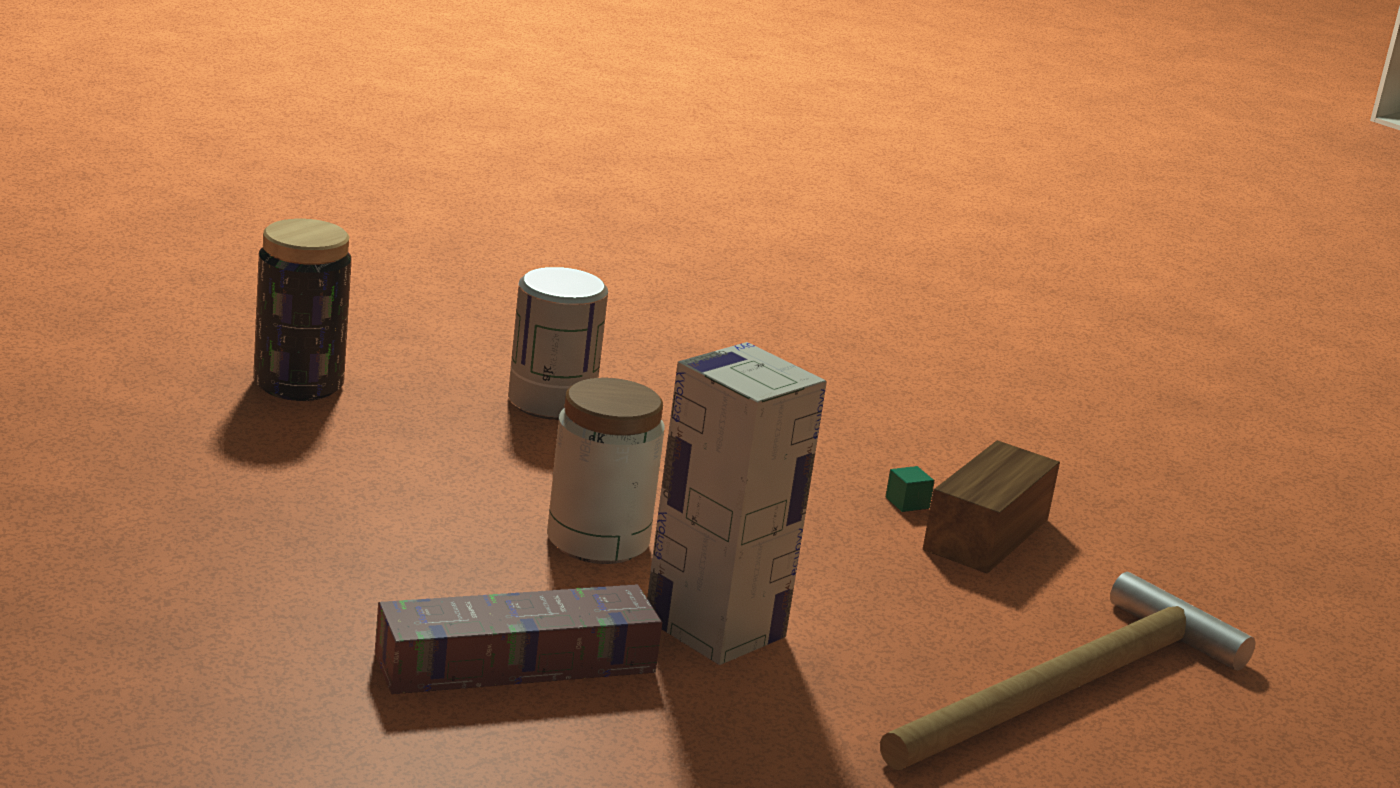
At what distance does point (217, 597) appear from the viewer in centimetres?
147.7

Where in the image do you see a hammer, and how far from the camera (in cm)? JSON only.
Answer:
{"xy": [1073, 670], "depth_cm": 148.5}

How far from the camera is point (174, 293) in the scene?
6.397 ft

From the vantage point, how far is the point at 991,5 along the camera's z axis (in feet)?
11.171

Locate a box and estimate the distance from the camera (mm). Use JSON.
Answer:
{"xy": [516, 638], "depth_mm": 1407}

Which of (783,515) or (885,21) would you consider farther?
(885,21)

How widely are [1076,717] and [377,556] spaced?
19.83 inches

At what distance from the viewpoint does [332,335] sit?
5.776 ft

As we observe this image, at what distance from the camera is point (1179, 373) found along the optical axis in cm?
207.2

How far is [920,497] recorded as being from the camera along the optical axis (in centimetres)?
172.7

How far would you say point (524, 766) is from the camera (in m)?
1.338

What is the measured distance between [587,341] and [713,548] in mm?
372

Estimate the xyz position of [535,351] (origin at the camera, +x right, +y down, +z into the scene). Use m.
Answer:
(-0.135, -0.035, 1.779)

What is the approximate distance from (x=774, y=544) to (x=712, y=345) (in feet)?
1.792

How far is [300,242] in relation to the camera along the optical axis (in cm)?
172.8

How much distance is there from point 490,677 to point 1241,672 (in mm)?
543

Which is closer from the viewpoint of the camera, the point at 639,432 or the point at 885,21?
the point at 639,432

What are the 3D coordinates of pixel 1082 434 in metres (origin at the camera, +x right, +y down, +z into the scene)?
(0.336, 0.036, 1.911)
